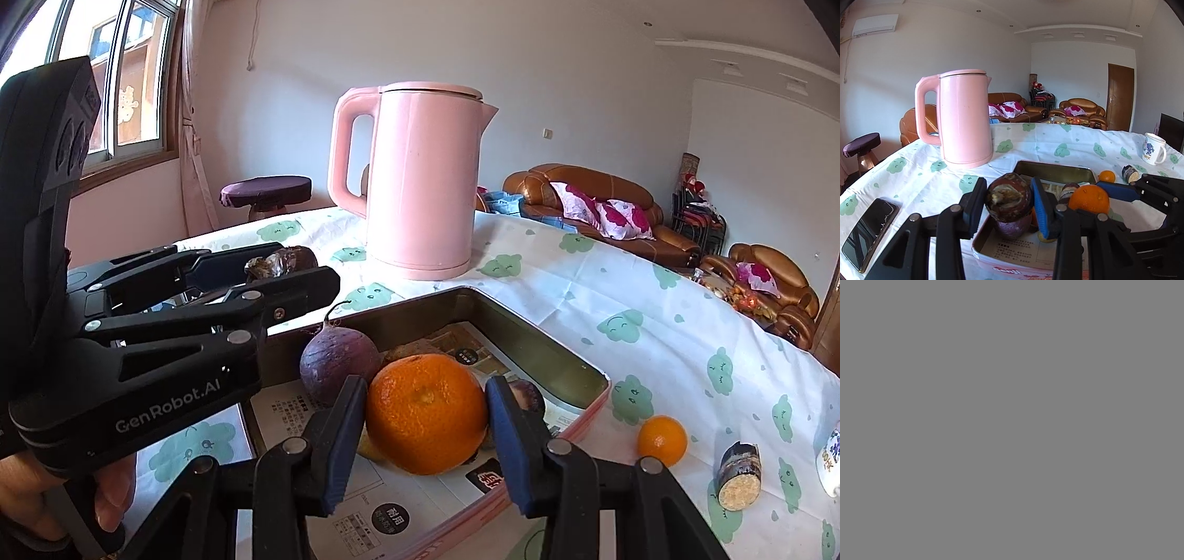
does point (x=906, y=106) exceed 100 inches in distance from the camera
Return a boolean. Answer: false
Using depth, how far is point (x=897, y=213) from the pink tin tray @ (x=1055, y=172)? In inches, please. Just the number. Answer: 12.0
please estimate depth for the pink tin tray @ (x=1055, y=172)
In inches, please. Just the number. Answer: 10.3
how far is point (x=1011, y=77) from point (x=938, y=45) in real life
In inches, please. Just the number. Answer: 87.1
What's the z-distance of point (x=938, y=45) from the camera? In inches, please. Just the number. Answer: 73.6
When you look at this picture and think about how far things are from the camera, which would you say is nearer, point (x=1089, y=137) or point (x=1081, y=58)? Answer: point (x=1089, y=137)
